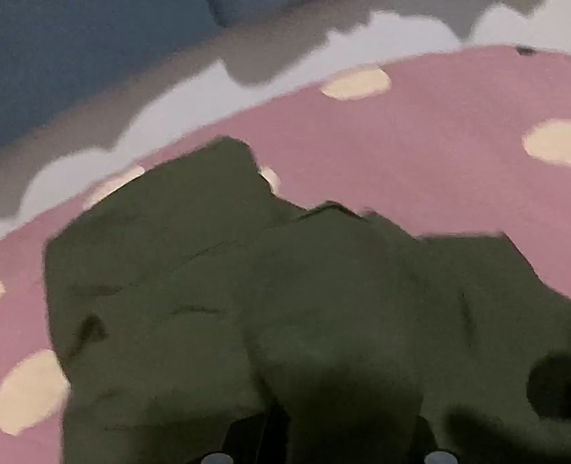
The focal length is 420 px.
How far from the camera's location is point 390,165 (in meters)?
0.412

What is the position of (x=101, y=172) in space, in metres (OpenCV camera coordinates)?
(-0.366, -0.125, 0.769)

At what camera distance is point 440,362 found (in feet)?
0.634

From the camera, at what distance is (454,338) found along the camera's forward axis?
20.3cm

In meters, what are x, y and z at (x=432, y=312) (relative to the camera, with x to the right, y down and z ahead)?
(0.080, 0.043, 0.216)

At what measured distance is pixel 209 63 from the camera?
734 mm

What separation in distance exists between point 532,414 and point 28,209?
890 mm

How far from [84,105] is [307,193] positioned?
53.6 centimetres

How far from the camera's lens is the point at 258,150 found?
505 mm

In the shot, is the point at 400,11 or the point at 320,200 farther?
the point at 400,11

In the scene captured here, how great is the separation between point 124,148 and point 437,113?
1.885 feet

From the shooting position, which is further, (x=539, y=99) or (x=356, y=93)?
(x=356, y=93)

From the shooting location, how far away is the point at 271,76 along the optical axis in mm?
778

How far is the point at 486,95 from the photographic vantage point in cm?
48.1

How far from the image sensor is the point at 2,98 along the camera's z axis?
1.821ft

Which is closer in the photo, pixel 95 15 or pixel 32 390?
pixel 32 390

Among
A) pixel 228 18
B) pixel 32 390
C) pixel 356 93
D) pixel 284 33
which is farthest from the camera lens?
pixel 284 33

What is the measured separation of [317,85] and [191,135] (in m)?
0.201

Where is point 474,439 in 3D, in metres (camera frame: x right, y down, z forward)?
(0.086, 0.095, 0.160)

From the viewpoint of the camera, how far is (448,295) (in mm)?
226

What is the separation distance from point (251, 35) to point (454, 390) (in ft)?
2.378

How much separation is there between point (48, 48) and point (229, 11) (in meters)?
0.302

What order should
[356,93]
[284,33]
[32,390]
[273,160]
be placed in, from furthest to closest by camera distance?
[284,33]
[356,93]
[273,160]
[32,390]
